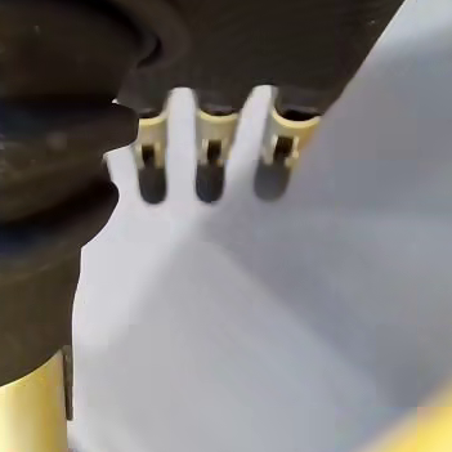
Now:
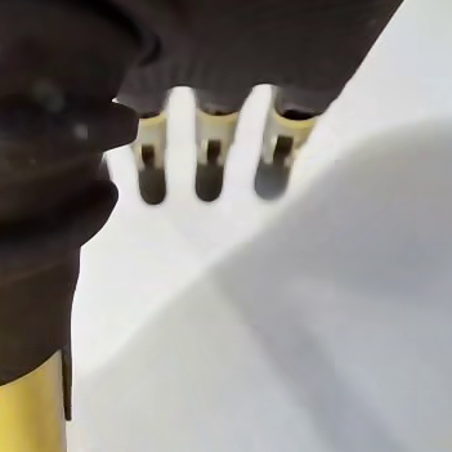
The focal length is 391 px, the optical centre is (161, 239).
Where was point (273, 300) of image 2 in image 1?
[253, 224]
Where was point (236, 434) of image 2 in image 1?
[241, 350]
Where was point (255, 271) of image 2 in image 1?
[231, 200]
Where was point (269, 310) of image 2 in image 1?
[251, 234]
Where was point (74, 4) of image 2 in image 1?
on the gripper
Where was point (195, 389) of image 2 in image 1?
[195, 322]
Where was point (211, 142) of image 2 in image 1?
on the gripper
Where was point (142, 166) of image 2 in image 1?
on the gripper
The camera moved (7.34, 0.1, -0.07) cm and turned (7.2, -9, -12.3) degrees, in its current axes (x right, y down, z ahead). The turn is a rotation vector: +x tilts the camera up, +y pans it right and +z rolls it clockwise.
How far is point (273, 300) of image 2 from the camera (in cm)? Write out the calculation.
In image 1: (253, 224)
Lens distortion: small
With the camera's turn undone = (253, 224) rotated by (-7.2, 9, 12.3) degrees = (317, 301)
Disparity in x = 317 - 273 = 44 px
Pixels from centre = 317 - 161 = 156 px
Depth = (focal length * move right - pixels from centre * move ahead) / disparity = (391 * 7.34 - 156 * (-0.07)) / 44 = (2869.94 - (-10.92)) / 44 = 2880.86 / 44 = 65.5 cm
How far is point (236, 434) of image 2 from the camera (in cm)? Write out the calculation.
In image 1: (241, 350)
Lens distortion: small
With the camera's turn undone = (241, 350) rotated by (-7.2, 9, 12.3) degrees = (279, 434)
Disparity in x = 279 - 236 = 43 px
Pixels from centre = 279 - 161 = 118 px
Depth = (focal length * move right - pixels from centre * move ahead) / disparity = (391 * 7.34 - 118 * (-0.07)) / 43 = (2869.94 - (-8.26)) / 43 = 2878.2 / 43 = 66.9 cm
